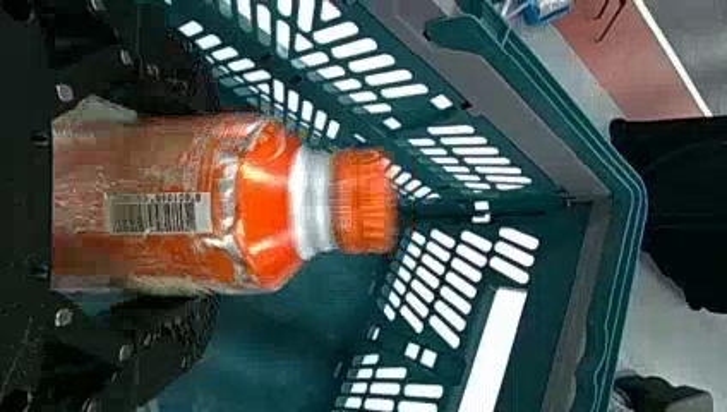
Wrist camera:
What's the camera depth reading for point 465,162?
Somewhere near 0.278 m.
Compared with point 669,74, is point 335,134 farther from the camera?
No
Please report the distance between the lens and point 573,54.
I'd say 2.132 m.
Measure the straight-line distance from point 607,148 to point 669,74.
3.294 m
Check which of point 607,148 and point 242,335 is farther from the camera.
That would be point 242,335.
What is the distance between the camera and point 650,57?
2.523 m.
